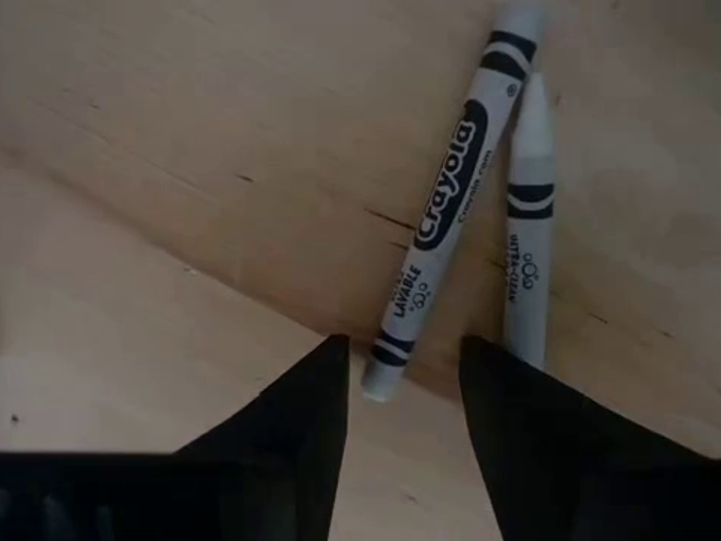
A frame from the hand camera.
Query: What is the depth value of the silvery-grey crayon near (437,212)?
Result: about 9.3 centimeters
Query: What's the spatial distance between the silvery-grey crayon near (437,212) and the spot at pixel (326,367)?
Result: about 3.6 centimeters
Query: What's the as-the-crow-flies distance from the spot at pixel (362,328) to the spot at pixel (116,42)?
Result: about 7.7 centimeters
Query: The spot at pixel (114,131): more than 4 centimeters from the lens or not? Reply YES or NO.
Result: YES
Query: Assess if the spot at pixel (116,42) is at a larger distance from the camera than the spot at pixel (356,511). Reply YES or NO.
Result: NO
